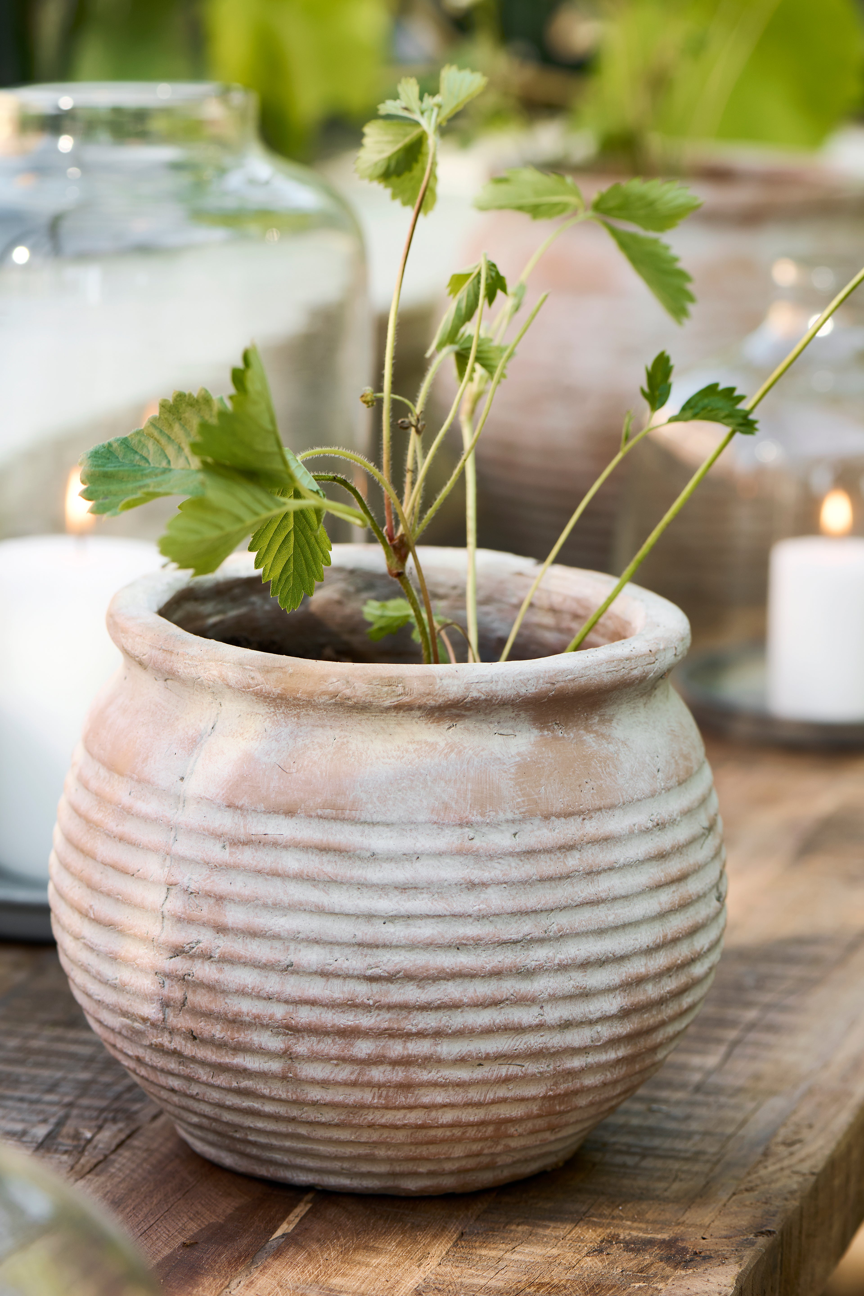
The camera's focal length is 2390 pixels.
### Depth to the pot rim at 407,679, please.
Approximately 660 mm

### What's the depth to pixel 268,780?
Approximately 666 mm

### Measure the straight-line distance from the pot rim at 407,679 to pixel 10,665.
Approximately 300 mm

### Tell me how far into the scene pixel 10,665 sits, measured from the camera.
Approximately 917 mm

